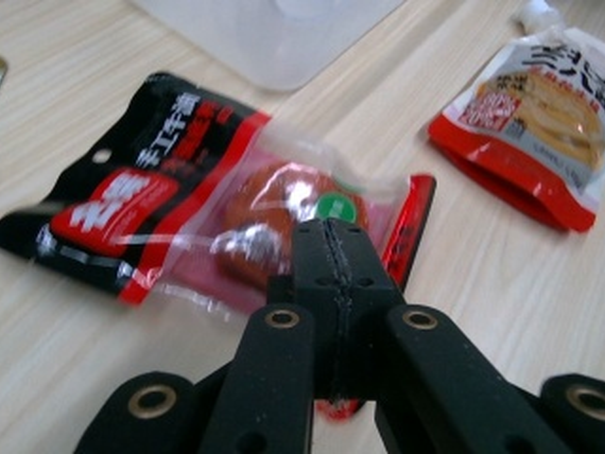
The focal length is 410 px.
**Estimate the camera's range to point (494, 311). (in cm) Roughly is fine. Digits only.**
18

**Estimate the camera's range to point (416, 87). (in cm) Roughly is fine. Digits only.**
24

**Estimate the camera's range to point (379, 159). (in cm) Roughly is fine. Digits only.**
21

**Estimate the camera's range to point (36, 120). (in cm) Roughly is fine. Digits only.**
19

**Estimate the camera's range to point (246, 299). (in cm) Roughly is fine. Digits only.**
15

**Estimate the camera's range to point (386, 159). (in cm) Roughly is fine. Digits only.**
21

